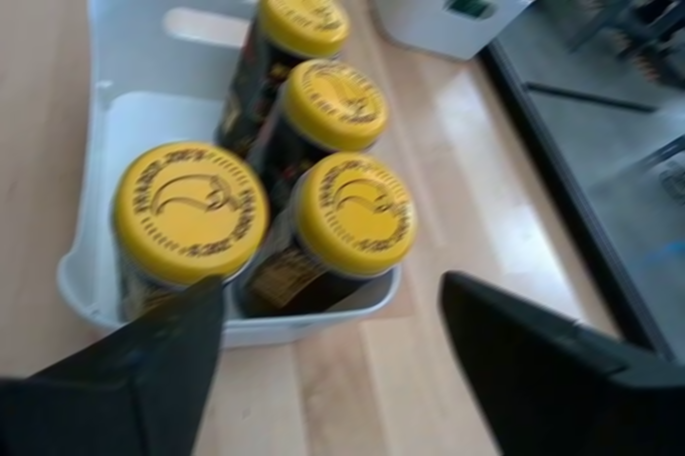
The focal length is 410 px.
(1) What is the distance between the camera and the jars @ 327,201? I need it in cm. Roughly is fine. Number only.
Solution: 15
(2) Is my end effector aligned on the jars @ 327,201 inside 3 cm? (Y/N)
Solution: Y
